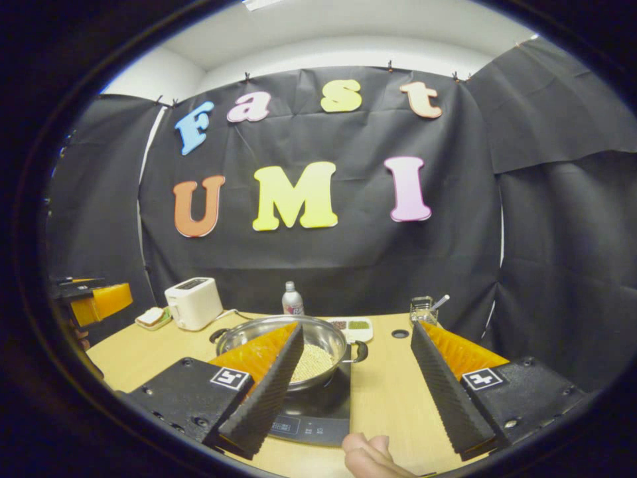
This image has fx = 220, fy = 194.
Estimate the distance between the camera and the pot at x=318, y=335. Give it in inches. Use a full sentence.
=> The depth of the pot at x=318, y=335 is 17.4 inches.
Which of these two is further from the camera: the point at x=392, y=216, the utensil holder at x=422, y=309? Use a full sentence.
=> Given the point at x=392, y=216 and the utensil holder at x=422, y=309, the farther one from the lens is the point at x=392, y=216.
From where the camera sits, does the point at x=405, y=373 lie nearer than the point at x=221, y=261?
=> yes
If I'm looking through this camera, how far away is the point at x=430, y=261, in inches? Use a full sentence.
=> Along the camera's viewing axis, the point at x=430, y=261 is 30.3 inches out.
